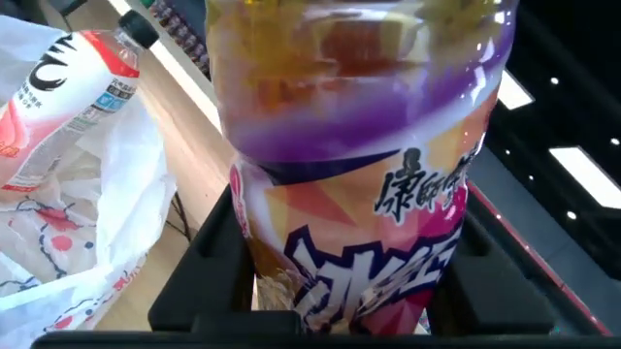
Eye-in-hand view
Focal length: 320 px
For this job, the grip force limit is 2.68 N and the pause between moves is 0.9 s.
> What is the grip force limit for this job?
2.68 N
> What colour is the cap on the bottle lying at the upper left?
Black
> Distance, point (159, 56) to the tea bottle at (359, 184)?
49.4cm
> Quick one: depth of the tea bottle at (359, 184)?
6.3cm
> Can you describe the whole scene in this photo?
A bottle with a colourful label bearing Chinese characters fills the centre of the view, with dark gripper parts around its lower end. To the left, another bottle with a pink, white and red label lies on a white plastic bag with printed patterns, on a light wooden surface. The view is tilted, and bright rectangular lights show on a dark ceiling at the right.
